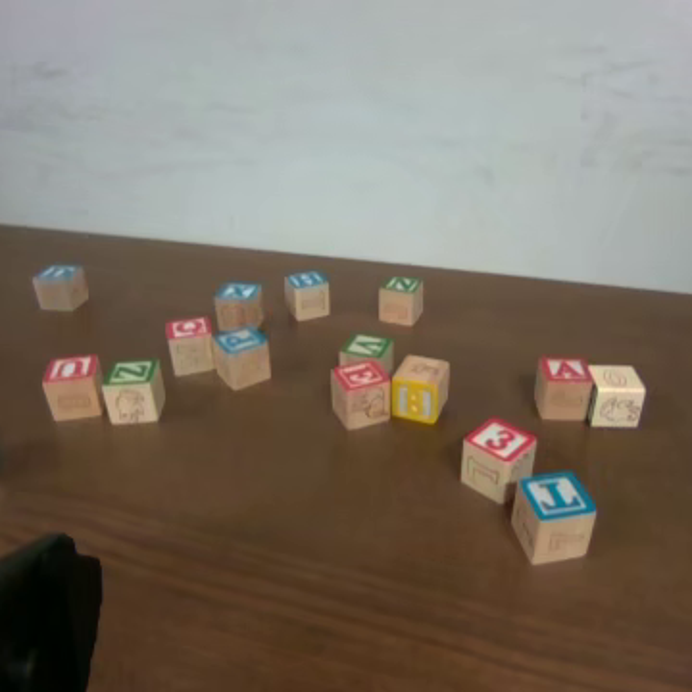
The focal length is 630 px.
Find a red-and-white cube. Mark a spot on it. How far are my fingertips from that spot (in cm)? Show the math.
Where the fingertips would meet: at (389, 573), depth ≈ 9.5 cm
Red-and-white cube: at (500, 448), depth ≈ 34.0 cm
Ahead = object depth - fingertip depth = 34.0 - 9.5 = 24.5 cm
Right of the fingertips ≈ 6.0 cm
Down from the fingertips ≈ 2.2 cm
Distance = √(ahead² + right² + down²) = √(24.5² + 6.0² + 2.2²) = 25.3 cm
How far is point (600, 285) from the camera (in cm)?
60.6
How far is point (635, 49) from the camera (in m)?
0.506
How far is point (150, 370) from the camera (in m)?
0.409
